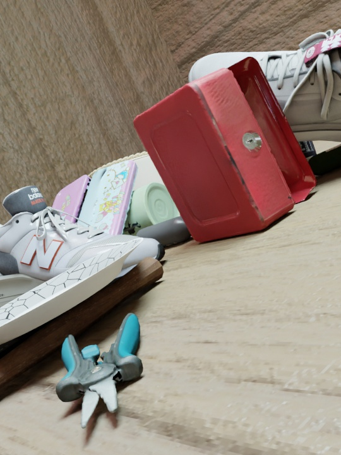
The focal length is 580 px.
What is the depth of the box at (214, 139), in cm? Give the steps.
Opposite edges: (190, 82), (263, 230)
Physical size ≈ 16.8 cm
Size in the image = sqrt((263 - 190)^2 + (230 - 82)^2) = 165 px
Distance = focal length * physical size / size in the image = 580 * 16.8 / 165 = 59.1 cm
